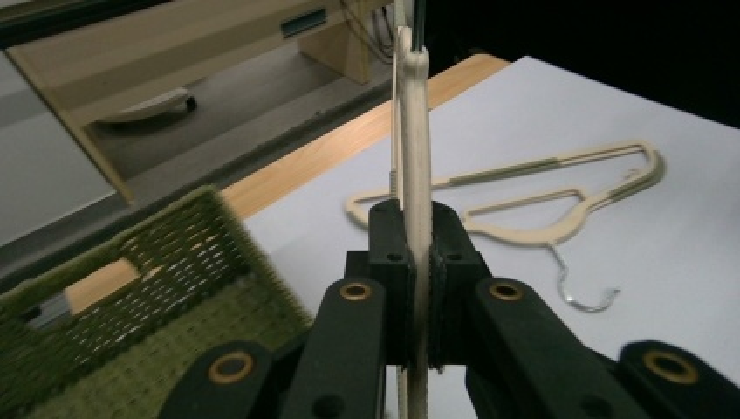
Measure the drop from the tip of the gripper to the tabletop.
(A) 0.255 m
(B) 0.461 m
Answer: (A) 0.255 m
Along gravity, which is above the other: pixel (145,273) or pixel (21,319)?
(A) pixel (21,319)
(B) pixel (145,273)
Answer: (A) pixel (21,319)
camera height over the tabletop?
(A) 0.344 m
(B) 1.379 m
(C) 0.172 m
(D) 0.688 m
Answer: (A) 0.344 m
